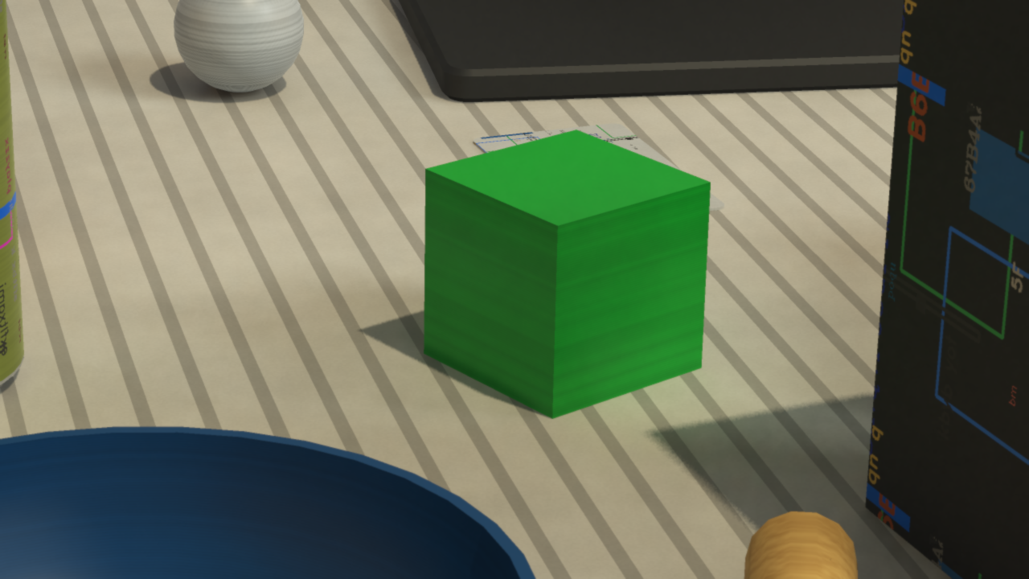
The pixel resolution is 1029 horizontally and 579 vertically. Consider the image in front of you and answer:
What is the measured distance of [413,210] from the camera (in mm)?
856

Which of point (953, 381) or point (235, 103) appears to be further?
point (235, 103)

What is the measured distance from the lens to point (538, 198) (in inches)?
28.08

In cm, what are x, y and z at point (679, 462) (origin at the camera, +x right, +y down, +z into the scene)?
(4.2, 4.4, 69.2)

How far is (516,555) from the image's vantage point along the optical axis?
54.2 cm

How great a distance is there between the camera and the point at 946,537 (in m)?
0.636

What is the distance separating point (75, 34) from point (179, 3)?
8.7 cm

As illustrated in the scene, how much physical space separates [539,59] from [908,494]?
350 mm

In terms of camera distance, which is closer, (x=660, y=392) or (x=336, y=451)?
(x=336, y=451)

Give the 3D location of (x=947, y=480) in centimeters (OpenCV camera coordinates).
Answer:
(9.9, 4.4, 63.2)

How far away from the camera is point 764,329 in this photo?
2.538ft

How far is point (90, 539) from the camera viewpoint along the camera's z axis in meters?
0.590

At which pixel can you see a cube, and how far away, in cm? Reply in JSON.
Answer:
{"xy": [565, 270], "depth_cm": 70.1}

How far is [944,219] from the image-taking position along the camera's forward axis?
0.618m

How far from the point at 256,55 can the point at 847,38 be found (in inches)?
8.53

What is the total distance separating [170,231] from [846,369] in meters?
0.217

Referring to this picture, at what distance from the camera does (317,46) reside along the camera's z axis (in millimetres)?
1014

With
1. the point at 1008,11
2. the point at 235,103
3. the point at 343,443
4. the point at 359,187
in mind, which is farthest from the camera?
the point at 235,103
